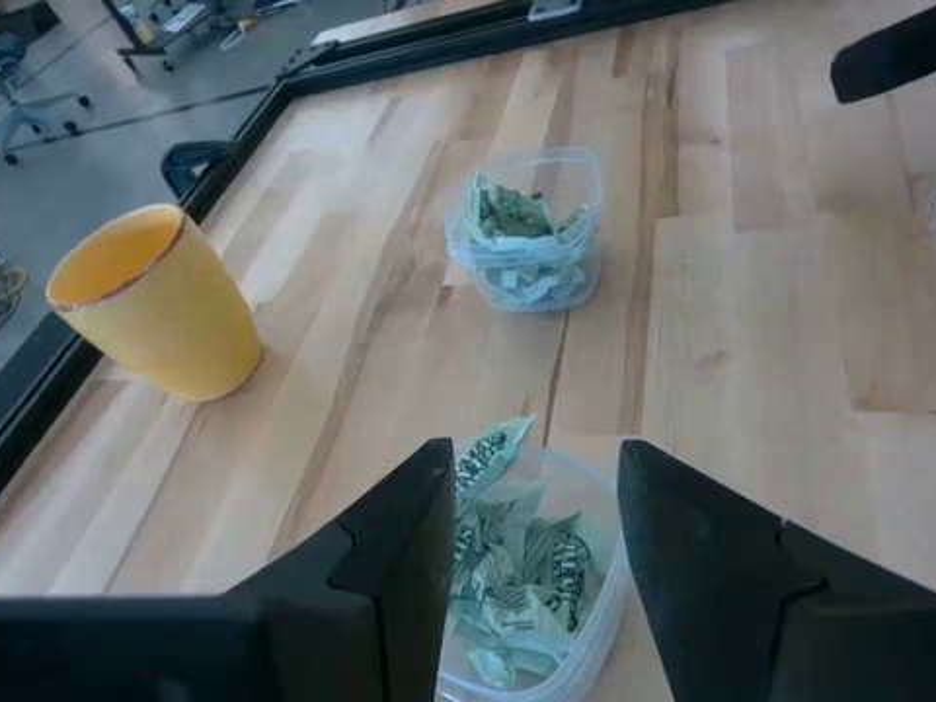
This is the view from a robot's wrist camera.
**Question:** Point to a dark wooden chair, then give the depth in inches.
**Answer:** not in view

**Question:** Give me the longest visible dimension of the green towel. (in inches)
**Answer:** can't see any green towel

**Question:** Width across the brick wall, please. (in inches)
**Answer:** not visible

